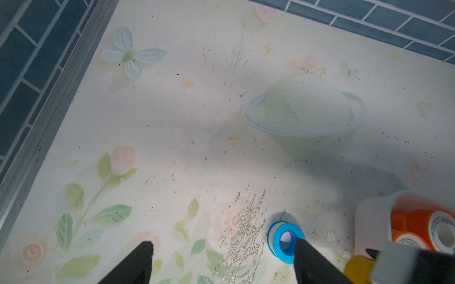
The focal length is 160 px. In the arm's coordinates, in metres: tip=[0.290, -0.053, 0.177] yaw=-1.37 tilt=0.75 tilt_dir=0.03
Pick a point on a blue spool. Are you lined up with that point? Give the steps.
Blue spool: at (275, 242)
Where the gripper would land if lowered vertically: (206, 214)
Offset right in the picture ≈ 0.104 m
Offset up in the picture ≈ -0.037 m
Picture right, in the arm's axes = (cos(yaw), sin(yaw)) = (cos(-1.37), sin(-1.37)) = (0.199, -0.980)
Picture up, in the arm's axes = (-sin(yaw), cos(yaw)) = (0.980, 0.199)
Move = offset right × picture right + offset up × picture up = 0.104 × (0.199, -0.980) + (-0.037) × (0.980, 0.199) = (-0.016, -0.109) m
Target = tip + move = (0.290, -0.053) + (-0.016, -0.109) = (0.274, -0.162) m
Distance to move = √((-0.016)² + (-0.109)²) = 0.110 m
Lined up (within 0.02 m)? 0.110 ≥ 0.02, so no
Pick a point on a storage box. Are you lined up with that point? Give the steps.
Storage box: at (369, 221)
Where the gripper would land if lowered vertically: (206, 214)
Offset right in the picture ≈ 0.257 m
Offset up in the picture ≈ -0.011 m
Picture right, in the arm's axes = (cos(yaw), sin(yaw)) = (cos(-1.37), sin(-1.37)) = (0.199, -0.980)
Picture up, in the arm's axes = (-sin(yaw), cos(yaw)) = (0.980, 0.199)
Move = offset right × picture right + offset up × picture up = 0.257 × (0.199, -0.980) + (-0.011) × (0.980, 0.199) = (0.040, -0.254) m
Target = tip + move = (0.290, -0.053) + (0.040, -0.254) = (0.330, -0.307) m
Distance to move = √(0.040² + (-0.254)²) = 0.257 m
Lined up (within 0.02 m)? 0.257 ≥ 0.02, so no
